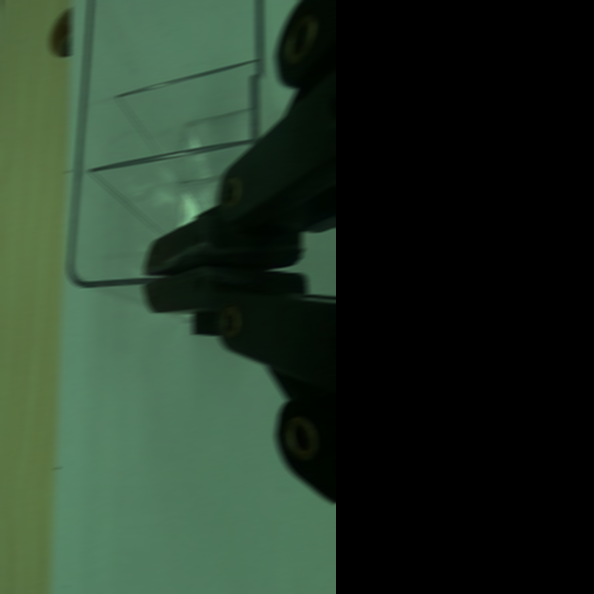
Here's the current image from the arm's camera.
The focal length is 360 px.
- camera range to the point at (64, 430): 22 cm
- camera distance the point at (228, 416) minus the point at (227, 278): 10 cm
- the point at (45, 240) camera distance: 28 cm
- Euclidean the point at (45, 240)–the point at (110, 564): 22 cm
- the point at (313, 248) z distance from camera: 19 cm
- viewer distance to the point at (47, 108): 31 cm
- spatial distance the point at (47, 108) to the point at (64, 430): 26 cm
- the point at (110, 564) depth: 20 cm
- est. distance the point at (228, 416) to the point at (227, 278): 12 cm
